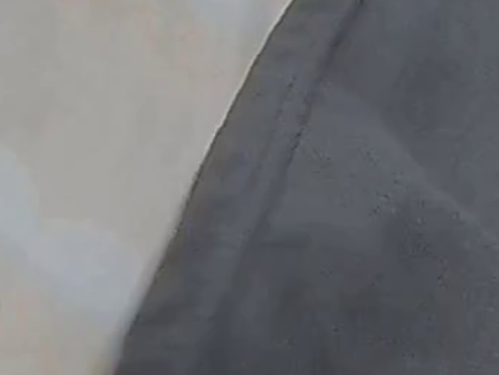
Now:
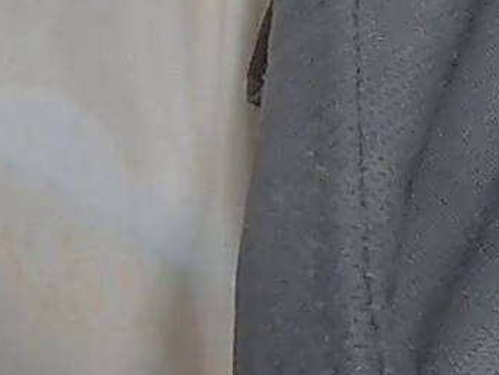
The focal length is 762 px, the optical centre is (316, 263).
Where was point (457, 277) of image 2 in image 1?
out of view
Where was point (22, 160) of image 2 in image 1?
[70, 281]
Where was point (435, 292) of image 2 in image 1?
out of view
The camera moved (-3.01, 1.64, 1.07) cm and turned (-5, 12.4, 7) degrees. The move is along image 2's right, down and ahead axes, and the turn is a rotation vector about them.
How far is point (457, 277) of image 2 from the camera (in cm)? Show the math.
Same point in image 1: out of view, so can't triangulate
Estimated depth ≈ 16.3 cm
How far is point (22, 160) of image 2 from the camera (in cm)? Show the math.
Same point in image 1: (70, 281)
Lens distortion: too large to triangulate
Estimated depth ≈ 12.4 cm
